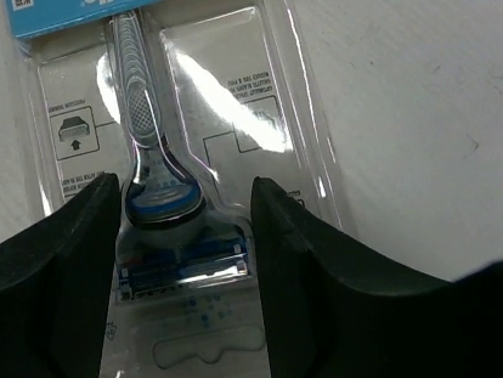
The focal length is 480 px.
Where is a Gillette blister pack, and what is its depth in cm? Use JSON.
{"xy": [163, 78], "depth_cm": 16.2}
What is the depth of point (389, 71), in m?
0.153
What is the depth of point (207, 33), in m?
0.163
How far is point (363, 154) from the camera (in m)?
0.151
